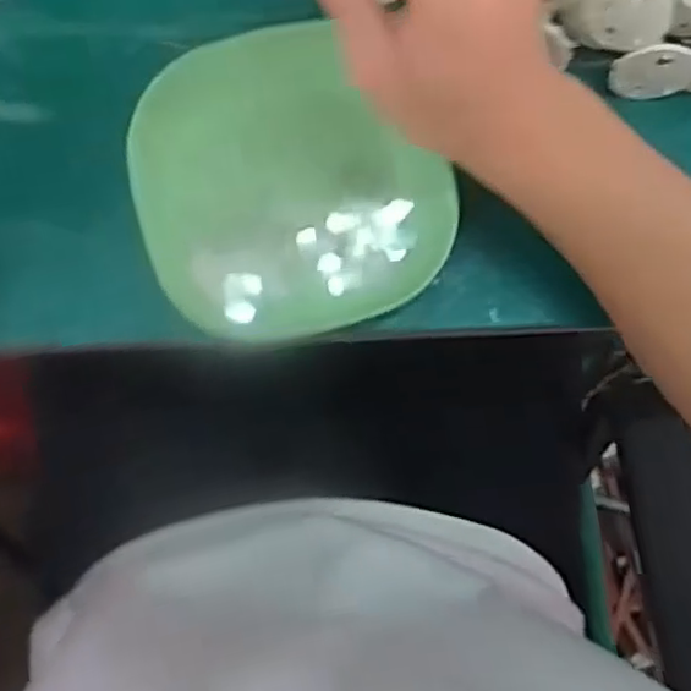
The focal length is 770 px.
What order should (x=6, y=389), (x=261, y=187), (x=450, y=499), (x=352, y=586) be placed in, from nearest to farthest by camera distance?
1. (x=261, y=187)
2. (x=352, y=586)
3. (x=6, y=389)
4. (x=450, y=499)

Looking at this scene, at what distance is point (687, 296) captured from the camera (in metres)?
0.34

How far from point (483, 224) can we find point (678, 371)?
11.5 centimetres

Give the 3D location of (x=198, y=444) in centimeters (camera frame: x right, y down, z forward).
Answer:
(-13.4, 9.0, 70.4)

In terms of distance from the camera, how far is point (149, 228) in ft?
1.15

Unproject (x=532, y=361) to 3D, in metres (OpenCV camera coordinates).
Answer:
(0.163, 0.014, 0.679)

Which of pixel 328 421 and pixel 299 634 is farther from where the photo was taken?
pixel 328 421

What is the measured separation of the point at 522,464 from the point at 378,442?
0.13m

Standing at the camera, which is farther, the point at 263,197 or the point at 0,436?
the point at 0,436

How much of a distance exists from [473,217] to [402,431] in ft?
1.19

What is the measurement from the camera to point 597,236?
1.106 ft

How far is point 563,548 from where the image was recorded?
68.5 cm

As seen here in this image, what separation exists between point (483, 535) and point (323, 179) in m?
0.30

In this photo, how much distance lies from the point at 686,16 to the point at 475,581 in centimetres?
32.5

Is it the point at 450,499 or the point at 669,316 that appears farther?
the point at 450,499

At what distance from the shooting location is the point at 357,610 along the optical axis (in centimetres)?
43.5

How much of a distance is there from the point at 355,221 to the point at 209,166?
0.245 ft

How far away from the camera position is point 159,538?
52.5cm

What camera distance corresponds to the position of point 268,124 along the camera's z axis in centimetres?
37.5

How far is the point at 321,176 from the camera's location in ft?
1.27

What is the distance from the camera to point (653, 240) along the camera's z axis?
333mm

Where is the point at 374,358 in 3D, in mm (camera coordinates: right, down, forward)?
(27, 12, 721)

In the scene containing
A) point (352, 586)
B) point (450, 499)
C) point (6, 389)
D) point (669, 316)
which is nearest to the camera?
point (669, 316)
